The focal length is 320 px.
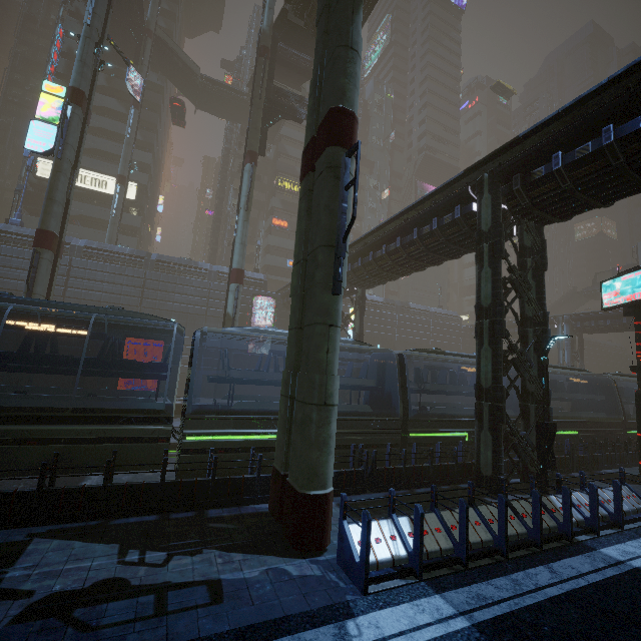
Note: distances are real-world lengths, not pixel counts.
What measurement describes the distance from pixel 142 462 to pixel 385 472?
734 centimetres

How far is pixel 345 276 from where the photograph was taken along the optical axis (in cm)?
761

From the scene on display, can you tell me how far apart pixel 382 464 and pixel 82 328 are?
430 inches

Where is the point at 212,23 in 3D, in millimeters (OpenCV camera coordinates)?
(-20513, -56578, 61062)

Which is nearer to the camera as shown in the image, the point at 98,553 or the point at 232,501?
the point at 98,553

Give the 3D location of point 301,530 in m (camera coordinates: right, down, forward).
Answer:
(-0.38, 4.26, 6.51)

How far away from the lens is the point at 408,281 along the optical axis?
59.5 m

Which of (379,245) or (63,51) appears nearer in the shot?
(379,245)

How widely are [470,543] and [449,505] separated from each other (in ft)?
9.75

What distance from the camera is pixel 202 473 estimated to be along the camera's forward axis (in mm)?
9648

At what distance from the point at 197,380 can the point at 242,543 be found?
27.9 m

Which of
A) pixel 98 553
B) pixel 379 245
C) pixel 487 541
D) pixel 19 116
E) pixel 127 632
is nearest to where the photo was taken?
pixel 127 632

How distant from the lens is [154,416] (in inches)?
360

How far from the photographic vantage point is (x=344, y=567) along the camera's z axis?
611 centimetres

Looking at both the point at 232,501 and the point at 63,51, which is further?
the point at 63,51

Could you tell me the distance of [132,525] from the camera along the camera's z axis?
716 centimetres

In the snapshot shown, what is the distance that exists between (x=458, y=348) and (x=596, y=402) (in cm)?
2727

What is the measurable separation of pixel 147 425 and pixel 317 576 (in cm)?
603

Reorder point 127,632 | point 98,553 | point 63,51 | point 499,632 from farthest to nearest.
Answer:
point 63,51, point 98,553, point 499,632, point 127,632

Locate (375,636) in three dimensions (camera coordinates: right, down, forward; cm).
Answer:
(79, 459, 466)

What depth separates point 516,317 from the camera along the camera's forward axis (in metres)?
13.2

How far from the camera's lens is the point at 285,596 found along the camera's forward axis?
5324 millimetres

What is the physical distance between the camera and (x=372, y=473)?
34.1ft
